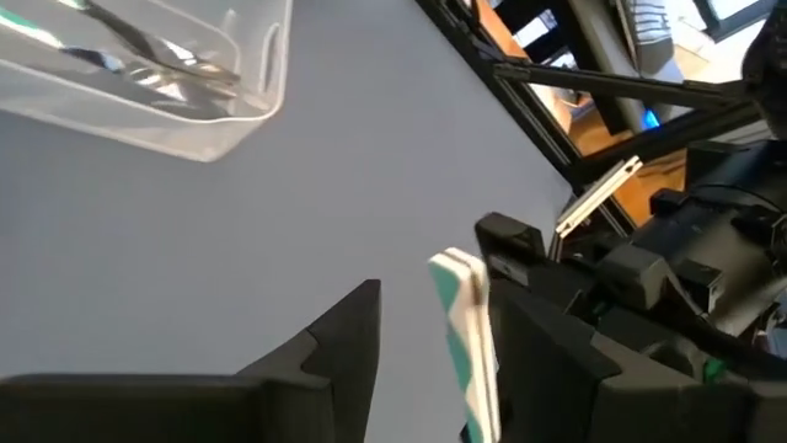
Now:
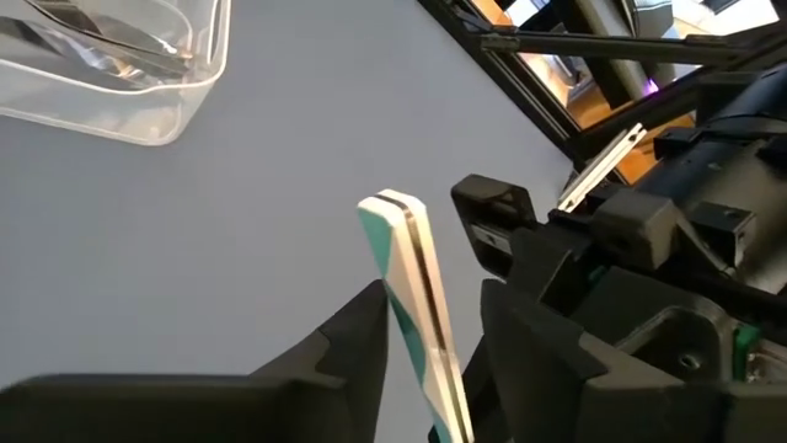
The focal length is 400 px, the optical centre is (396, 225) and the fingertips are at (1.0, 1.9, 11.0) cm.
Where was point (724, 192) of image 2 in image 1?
[703, 252]
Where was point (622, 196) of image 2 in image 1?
[624, 249]
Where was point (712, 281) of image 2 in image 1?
[690, 322]
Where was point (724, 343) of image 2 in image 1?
[697, 372]
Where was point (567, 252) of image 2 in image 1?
[578, 292]
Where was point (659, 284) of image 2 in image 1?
[650, 324]
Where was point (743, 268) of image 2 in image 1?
[714, 314]
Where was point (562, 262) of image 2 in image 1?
[573, 300]
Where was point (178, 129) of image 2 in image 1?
[228, 149]
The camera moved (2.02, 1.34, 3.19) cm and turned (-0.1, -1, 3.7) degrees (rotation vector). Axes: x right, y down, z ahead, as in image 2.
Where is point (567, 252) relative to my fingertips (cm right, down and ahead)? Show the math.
Same point in image 1: (578, 292)
Lens distortion: small
Without the rotation = (578, 292) rotated by (0.1, 1, -3.7) degrees = (590, 280)
Parallax in y = 280 - 252 = 28 px
Pixels from centre = 280 - 225 = 55 px
Depth = (focal length × move down - pixels from centre × move ahead) / parallax = (400 × 1.34 - 55 × 3.19) / 28 = (536 - 175.45) / 28 = 360.55 / 28 = 12.9 cm
Right of the camera = (x - centre x) × depth / focal length = (567 - 396) × 12.9 / 400 = 5.5 cm
Down from the camera = (y - centre y) × depth / focal length = (252 - 225) × 12.9 / 400 = 0.9 cm
Offset = (right, down, depth) - fingertips = (5.5, 0.9, 12.9) - (1.0, 1.9, 11.0) = (4.5, -1.0, 1.9) cm
Between the fingers? no
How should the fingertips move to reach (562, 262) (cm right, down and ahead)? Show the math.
Same point in image 1: (573, 300)
Lens distortion: small
Without the rotation = (573, 300) rotated by (0.1, 1, -3.7) degrees = (586, 288)
Parallax in y = 288 - 262 = 26 px
Pixels from centre = 288 - 225 = 63 px
Depth = (focal length × move down - pixels from centre × move ahead) / parallax = (400 × 1.34 - 63 × 3.19) / 26 = (536 - 200.97) / 26 = 335.03 / 26 = 12.9 cm
Right of the camera = (x - centre x) × depth / focal length = (562 - 396) × 12.9 / 400 = 5.4 cm
Down from the camera = (y - centre y) × depth / focal length = (262 - 225) × 12.9 / 400 = 1.2 cm
Offset = (right, down, depth) - fingertips = (5.4, 1.2, 12.9) - (1.0, 1.9, 11.0) = (4.4, -0.7, 1.9) cm
Between the fingers? no
